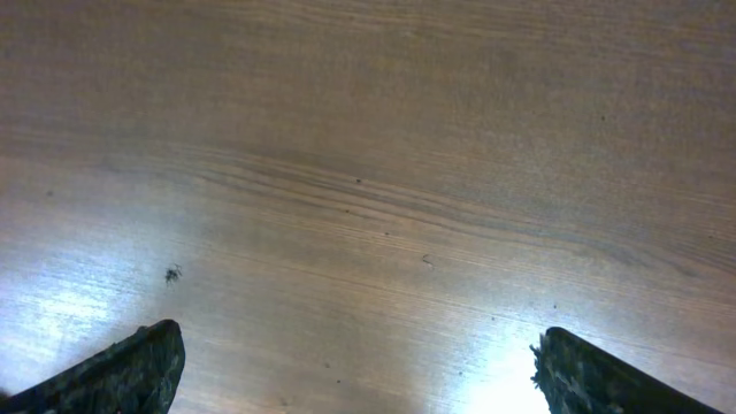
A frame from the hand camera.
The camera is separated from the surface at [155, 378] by 3 inches.
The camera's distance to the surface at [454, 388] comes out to 15 inches.
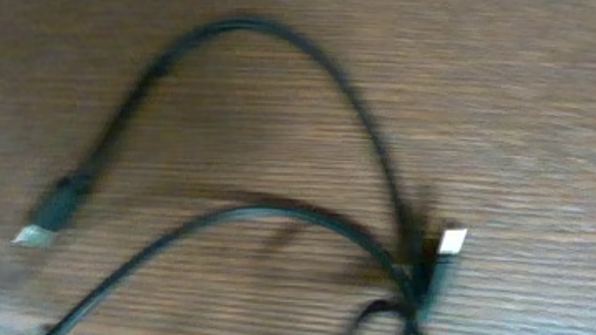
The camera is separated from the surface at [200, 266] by 6 inches.
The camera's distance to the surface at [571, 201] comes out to 6 inches.
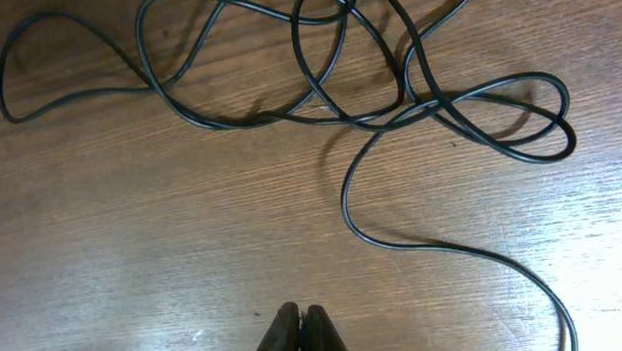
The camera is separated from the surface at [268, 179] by 10 inches.
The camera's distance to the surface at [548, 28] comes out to 8 inches.
